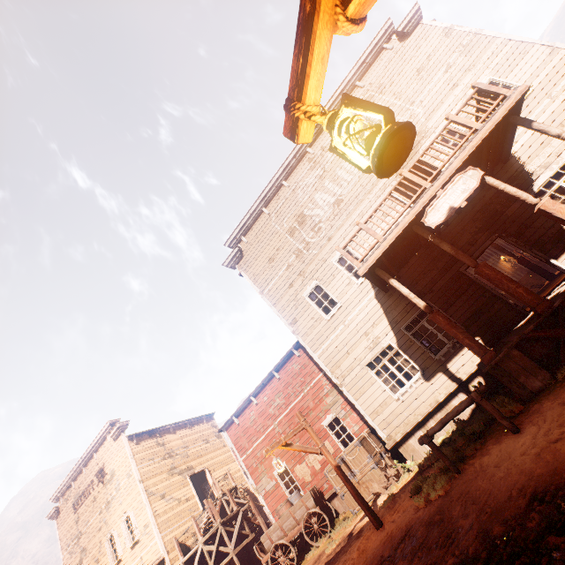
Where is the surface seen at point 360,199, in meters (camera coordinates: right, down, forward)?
(3.40, -3.63, 12.30)

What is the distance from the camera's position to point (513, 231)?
9266 millimetres

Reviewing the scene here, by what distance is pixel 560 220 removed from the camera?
6.66 m

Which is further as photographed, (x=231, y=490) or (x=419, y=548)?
(x=231, y=490)

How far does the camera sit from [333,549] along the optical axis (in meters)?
9.20

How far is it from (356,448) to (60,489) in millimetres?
23476

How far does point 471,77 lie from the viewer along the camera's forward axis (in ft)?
35.6

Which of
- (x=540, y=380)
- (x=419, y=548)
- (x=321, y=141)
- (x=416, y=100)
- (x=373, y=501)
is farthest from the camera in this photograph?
(x=321, y=141)

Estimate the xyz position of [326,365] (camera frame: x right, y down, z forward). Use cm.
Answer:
(181, 341, 1167)

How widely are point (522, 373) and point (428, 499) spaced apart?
136 inches

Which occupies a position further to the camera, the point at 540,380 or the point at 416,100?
the point at 416,100

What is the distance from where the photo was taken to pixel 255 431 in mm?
16078

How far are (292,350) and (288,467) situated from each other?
19.4 feet

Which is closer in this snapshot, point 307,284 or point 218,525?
point 307,284

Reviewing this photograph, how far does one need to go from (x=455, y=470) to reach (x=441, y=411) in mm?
3876

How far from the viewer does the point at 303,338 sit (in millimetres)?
12445

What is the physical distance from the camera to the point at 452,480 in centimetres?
588

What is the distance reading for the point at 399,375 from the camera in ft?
33.6

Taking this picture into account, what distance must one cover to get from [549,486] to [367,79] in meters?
15.6

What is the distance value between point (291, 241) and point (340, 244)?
2506 mm

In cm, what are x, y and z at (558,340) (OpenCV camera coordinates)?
(615, 129, 630)

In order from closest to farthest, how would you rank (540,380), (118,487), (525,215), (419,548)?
(419,548), (540,380), (525,215), (118,487)

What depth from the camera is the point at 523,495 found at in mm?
3611
